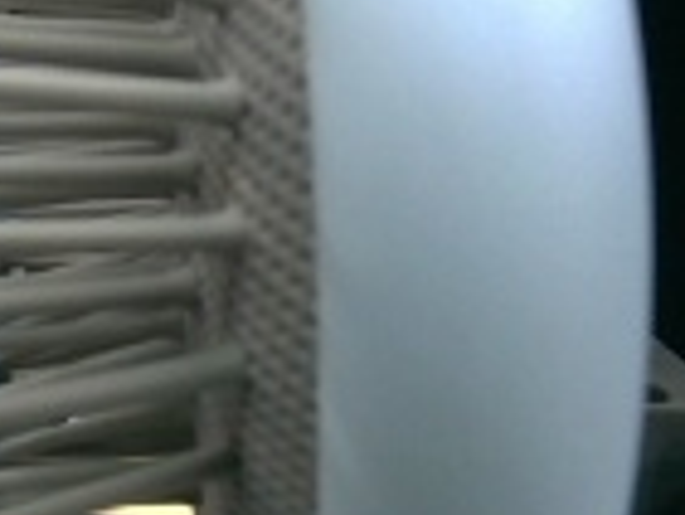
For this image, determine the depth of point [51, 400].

7.1 cm

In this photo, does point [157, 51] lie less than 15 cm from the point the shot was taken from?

yep

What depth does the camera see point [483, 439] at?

5.7 cm

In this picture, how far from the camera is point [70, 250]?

7.2 cm

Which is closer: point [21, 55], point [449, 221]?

point [449, 221]

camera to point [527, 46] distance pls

5.6 cm

